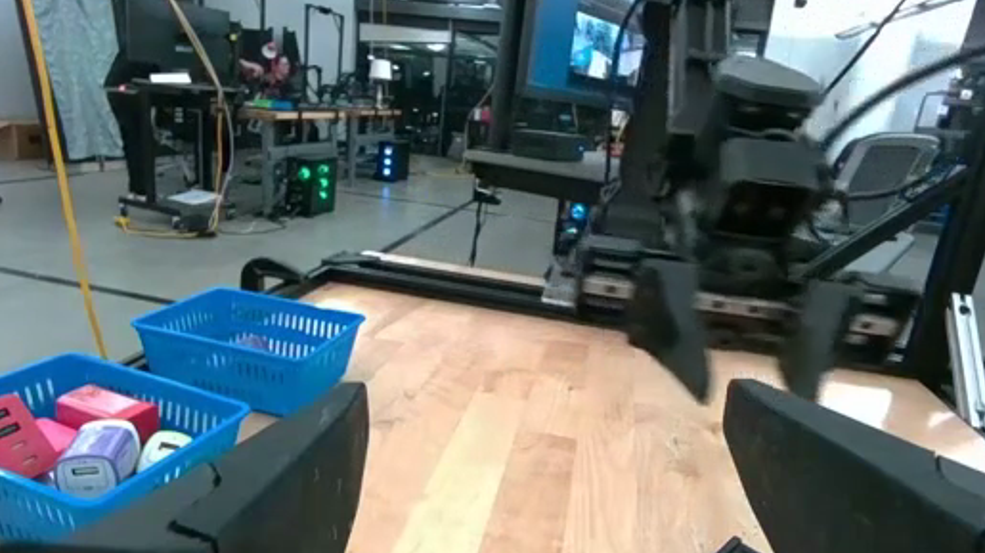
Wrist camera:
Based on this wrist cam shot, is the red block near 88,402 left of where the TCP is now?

yep

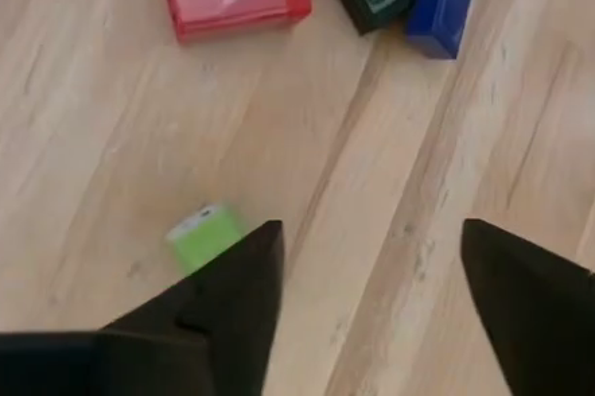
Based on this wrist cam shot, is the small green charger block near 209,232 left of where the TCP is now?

yep

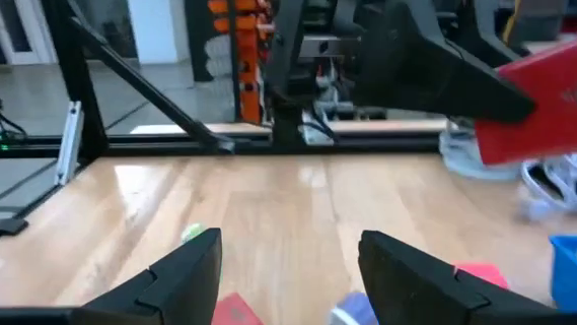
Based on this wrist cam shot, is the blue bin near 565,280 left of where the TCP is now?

nope

